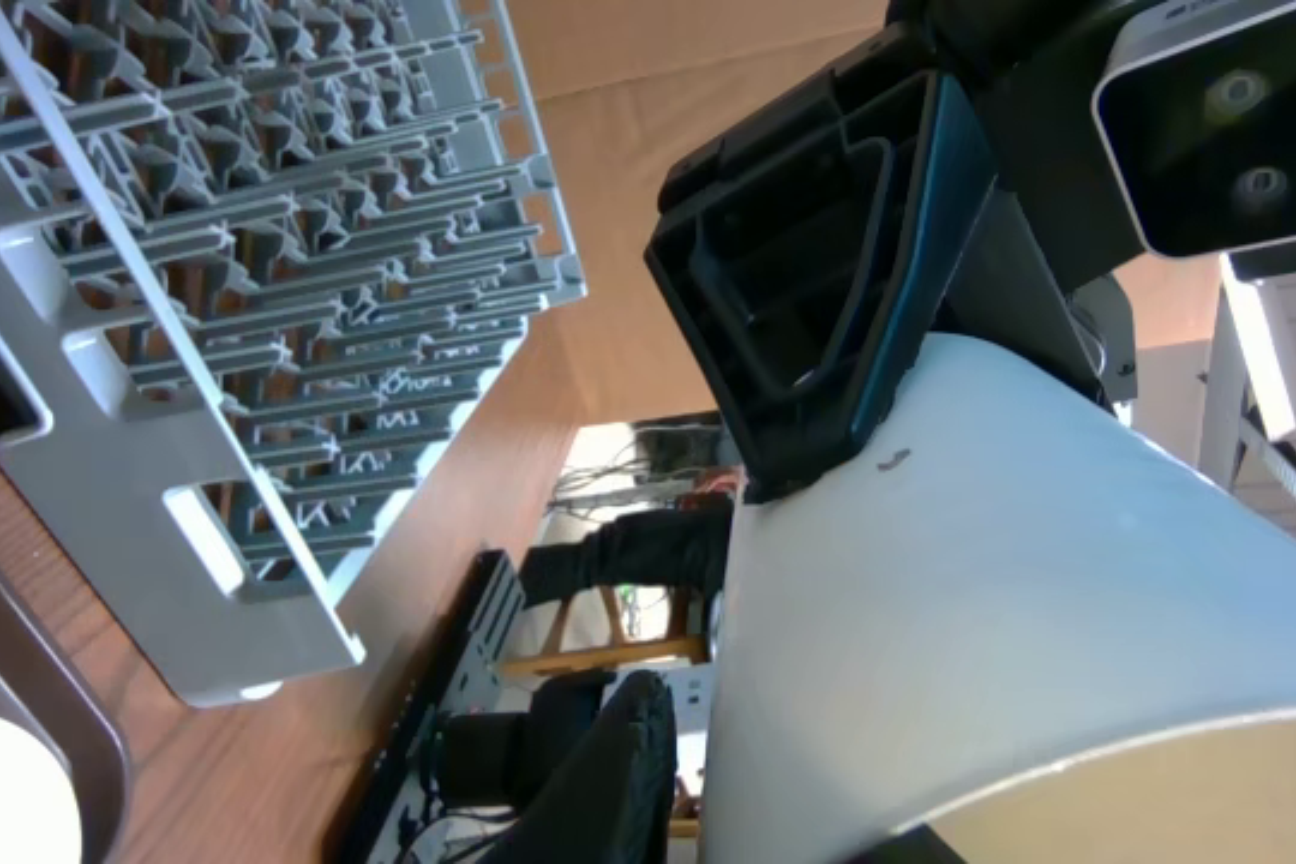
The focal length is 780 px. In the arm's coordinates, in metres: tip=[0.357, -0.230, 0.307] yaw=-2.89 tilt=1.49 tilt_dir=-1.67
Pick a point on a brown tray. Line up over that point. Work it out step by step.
Brown tray: pixel (10, 680)
Where the gripper would land: left of the picture
Error right in the picture ≈ 0.130 m
Error up in the picture ≈ 0.096 m
Picture right, in the arm's axes = (cos(yaw), sin(yaw)) = (cos(-2.89), sin(-2.89)) = (-0.969, -0.249)
Picture up, in the arm's axes = (-sin(yaw), cos(yaw)) = (0.249, -0.969)
Move = error right × picture right + error up × picture up = 0.130 × (-0.969, -0.249) + 0.096 × (0.249, -0.969) = (-0.102, -0.125) m
Goal = tip + move = (0.357, -0.230) + (-0.102, -0.125) = (0.255, -0.355) m
Distance to move = √((-0.102)² + (-0.125)²) = 0.161 m
Lined up to begin with (within 0.02 m)? 0.161 ≥ 0.02, so no
